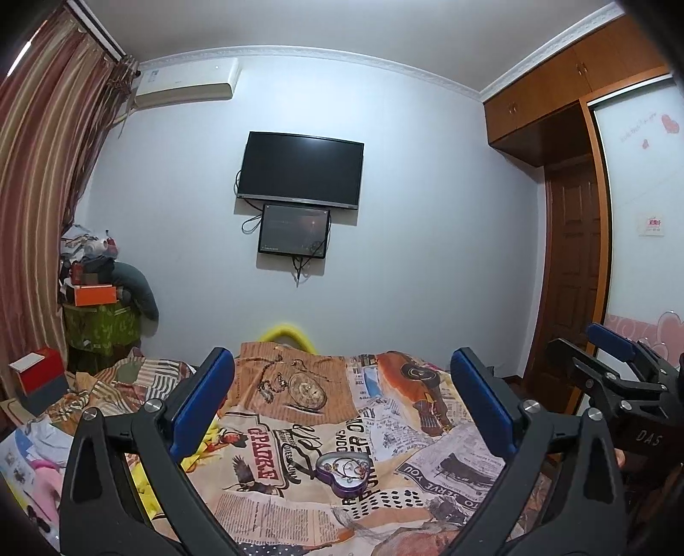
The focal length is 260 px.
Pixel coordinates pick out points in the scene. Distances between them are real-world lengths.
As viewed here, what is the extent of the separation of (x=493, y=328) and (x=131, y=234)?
9.288 feet

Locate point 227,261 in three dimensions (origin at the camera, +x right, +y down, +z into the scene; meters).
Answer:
(-0.711, -0.088, 1.510)

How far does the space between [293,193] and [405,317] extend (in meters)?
1.068

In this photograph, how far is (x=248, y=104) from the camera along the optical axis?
56.81 inches

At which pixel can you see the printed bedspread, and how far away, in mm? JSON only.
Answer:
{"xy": [299, 427], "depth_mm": 555}

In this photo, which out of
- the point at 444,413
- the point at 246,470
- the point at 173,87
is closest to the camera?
the point at 246,470

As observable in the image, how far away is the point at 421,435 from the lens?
511 millimetres

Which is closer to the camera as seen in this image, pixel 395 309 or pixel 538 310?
pixel 395 309

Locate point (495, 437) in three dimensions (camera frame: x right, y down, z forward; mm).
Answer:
(57, 60, 72)

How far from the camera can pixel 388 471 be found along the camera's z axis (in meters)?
0.386

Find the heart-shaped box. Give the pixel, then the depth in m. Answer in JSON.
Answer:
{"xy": [343, 472], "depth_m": 0.374}

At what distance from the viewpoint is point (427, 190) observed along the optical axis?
5.522ft

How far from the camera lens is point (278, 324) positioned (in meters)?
1.588

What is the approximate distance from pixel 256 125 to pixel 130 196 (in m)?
1.037

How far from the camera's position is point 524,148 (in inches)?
62.80

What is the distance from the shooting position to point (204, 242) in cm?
147.6

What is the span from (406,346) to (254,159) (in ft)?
5.163

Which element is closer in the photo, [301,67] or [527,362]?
[301,67]

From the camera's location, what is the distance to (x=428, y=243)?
1.708m
